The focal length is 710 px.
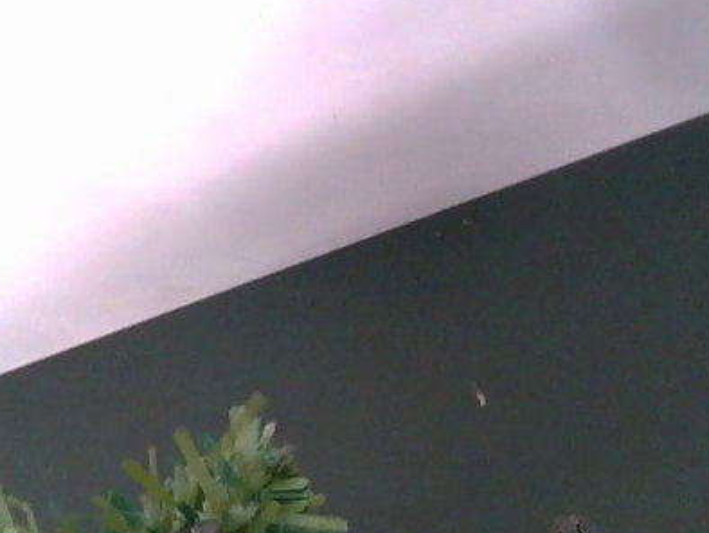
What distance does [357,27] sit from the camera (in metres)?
0.363

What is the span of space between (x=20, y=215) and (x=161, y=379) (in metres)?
0.147

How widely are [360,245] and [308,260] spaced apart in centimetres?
4.0

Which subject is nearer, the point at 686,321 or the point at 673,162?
the point at 686,321

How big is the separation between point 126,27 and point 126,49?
1.3 centimetres

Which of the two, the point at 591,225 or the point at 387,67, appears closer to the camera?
the point at 387,67

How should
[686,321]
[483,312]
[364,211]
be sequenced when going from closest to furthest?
[686,321]
[483,312]
[364,211]

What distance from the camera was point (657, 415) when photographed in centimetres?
35.5

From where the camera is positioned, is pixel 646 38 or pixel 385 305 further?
pixel 385 305

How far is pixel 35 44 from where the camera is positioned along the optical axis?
1.144ft

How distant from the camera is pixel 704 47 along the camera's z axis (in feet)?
1.303

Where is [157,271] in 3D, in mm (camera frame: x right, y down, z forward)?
(-138, 4, 496)

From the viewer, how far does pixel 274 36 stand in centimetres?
36.1

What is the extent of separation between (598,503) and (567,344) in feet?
0.296

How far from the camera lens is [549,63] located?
0.394 m

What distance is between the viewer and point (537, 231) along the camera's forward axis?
0.443 meters

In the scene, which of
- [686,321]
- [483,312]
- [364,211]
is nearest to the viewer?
[686,321]

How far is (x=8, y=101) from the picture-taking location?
373mm

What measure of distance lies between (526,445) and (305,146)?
8.35 inches

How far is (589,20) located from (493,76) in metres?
0.056

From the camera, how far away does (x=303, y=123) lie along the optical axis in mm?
407

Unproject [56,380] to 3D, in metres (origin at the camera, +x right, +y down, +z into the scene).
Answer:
(-0.232, 0.089, 0.547)

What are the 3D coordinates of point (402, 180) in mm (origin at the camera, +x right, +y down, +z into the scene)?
(31, -54, 453)
